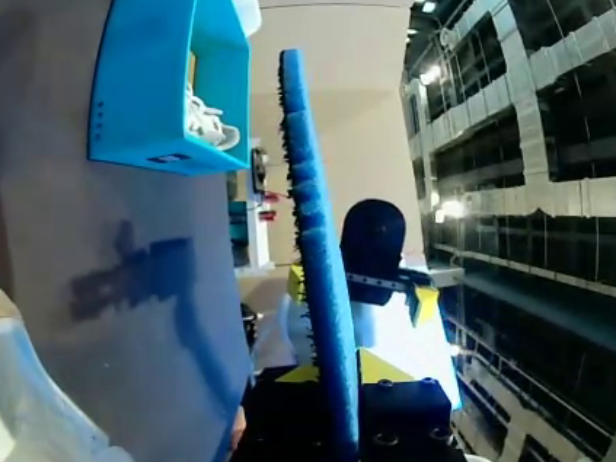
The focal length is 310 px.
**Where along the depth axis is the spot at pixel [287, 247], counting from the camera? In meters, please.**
2.40

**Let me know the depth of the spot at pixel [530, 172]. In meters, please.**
3.74

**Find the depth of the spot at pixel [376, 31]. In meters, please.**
2.09

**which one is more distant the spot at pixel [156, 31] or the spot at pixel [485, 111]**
spot at pixel [485, 111]

